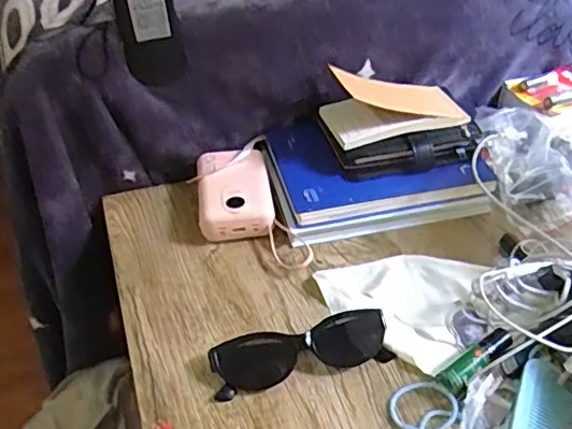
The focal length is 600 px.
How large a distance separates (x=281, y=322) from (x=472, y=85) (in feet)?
1.287

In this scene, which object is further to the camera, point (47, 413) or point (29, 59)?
point (47, 413)

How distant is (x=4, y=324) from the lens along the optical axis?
1503 mm

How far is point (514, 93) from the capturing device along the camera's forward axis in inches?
28.01

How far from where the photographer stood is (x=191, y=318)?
50.9 centimetres

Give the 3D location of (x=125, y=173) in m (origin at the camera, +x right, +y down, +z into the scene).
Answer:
(-0.159, -0.040, 0.622)

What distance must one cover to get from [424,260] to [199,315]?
20.7 centimetres

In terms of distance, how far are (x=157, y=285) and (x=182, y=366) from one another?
9.4 centimetres

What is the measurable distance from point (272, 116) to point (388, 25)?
0.154m

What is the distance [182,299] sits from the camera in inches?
20.84

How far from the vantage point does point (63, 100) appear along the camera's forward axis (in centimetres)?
55.8

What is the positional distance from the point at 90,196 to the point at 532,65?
20.99 inches

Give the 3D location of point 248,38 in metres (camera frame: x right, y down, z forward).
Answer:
(-0.034, -0.168, 0.592)

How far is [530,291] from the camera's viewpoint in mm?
496

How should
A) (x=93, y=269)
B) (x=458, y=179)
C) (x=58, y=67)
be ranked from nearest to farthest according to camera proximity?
(x=58, y=67)
(x=458, y=179)
(x=93, y=269)

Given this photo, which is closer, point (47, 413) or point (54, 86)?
point (54, 86)

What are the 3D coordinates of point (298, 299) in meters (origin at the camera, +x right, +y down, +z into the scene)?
(0.011, 0.075, 0.525)

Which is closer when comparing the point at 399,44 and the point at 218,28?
the point at 218,28

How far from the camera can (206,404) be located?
0.447 meters

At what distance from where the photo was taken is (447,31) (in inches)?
25.21

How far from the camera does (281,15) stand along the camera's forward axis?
1.928 feet

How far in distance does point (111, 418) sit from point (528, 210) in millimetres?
470

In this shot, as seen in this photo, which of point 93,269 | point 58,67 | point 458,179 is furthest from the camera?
point 93,269
